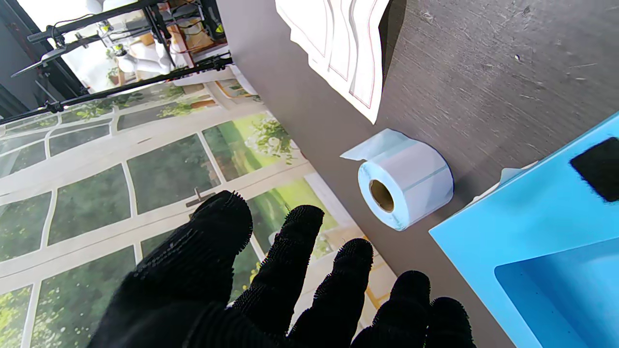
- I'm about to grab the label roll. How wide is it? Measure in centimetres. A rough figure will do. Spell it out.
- Ten centimetres.
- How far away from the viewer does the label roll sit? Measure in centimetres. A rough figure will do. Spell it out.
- Twenty-six centimetres.
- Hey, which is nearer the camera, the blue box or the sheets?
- The blue box.
